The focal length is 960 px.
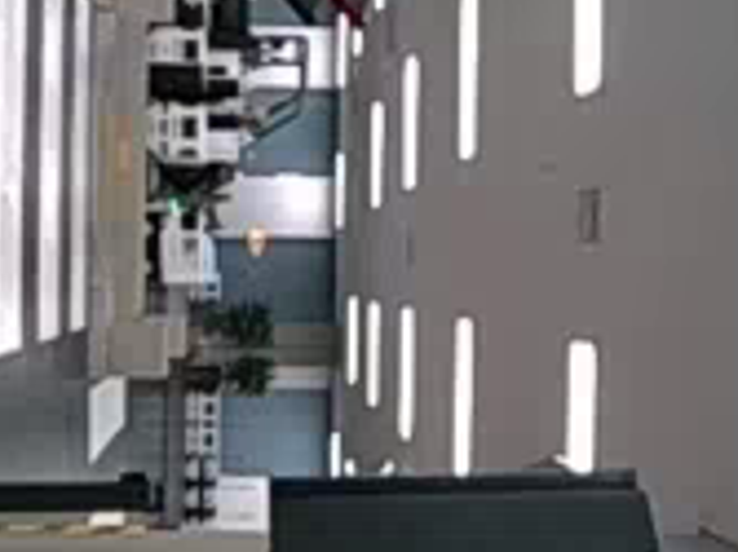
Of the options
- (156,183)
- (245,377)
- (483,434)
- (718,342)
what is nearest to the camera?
(718,342)

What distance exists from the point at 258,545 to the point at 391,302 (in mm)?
6738

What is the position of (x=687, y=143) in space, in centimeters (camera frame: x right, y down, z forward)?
(116.4, -48.9, 363.5)

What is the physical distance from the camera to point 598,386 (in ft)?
14.607

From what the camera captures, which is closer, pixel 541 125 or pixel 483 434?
pixel 541 125

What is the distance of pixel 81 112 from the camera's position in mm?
6227

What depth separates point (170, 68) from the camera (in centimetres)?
942.3

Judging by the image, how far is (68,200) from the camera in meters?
5.828

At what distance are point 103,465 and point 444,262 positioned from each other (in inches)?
125.72

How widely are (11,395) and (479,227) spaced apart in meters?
3.453

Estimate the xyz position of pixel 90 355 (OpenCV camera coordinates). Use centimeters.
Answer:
(-205.9, 58.8, 690.2)

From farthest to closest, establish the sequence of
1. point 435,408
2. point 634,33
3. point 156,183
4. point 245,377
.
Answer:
point 245,377, point 156,183, point 435,408, point 634,33

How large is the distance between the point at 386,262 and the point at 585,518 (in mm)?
8345

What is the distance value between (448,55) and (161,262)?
3.687 metres

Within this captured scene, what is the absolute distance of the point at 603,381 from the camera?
4374 mm

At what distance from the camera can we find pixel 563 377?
489.2cm

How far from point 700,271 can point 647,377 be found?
0.605 metres

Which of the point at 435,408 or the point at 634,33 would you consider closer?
the point at 634,33

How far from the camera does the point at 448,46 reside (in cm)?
769.0

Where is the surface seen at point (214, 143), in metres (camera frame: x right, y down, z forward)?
(-1.703, -1.443, 10.347)

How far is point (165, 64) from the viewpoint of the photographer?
937.6 centimetres

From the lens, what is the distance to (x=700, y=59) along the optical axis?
3.549 metres

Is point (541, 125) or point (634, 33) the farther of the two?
point (541, 125)
